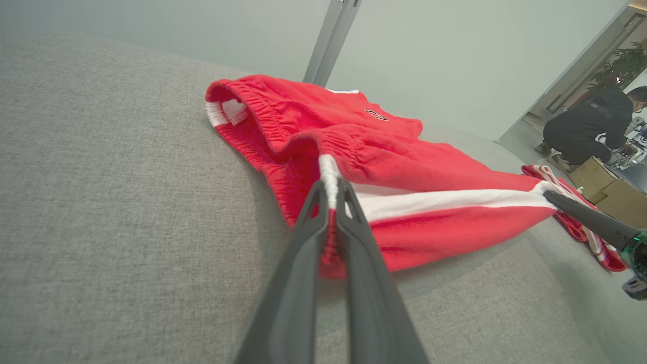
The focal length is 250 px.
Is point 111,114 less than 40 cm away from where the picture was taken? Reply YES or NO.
YES
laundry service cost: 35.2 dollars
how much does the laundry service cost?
the laundry service costs 35.2 dollars.
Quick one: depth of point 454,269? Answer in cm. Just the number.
20.0
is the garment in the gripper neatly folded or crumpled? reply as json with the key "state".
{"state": "crumpled"}
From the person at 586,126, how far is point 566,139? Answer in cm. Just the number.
20.2
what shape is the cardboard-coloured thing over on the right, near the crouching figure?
boxy, with straight edges
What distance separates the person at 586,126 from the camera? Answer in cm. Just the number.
231.5
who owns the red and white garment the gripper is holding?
i can't tell who owns it from the photo.
